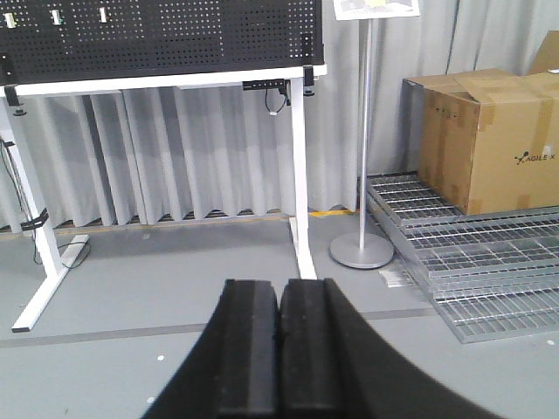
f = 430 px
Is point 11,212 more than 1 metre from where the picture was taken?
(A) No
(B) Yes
B
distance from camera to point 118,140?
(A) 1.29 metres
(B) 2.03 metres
B
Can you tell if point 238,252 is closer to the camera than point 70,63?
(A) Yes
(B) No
B
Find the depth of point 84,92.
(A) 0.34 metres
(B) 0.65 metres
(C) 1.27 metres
C
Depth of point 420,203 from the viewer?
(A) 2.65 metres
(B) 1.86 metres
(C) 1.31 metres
B
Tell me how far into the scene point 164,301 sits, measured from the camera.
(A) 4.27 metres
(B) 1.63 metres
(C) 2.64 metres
B
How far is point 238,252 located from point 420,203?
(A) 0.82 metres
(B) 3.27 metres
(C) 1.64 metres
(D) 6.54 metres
A
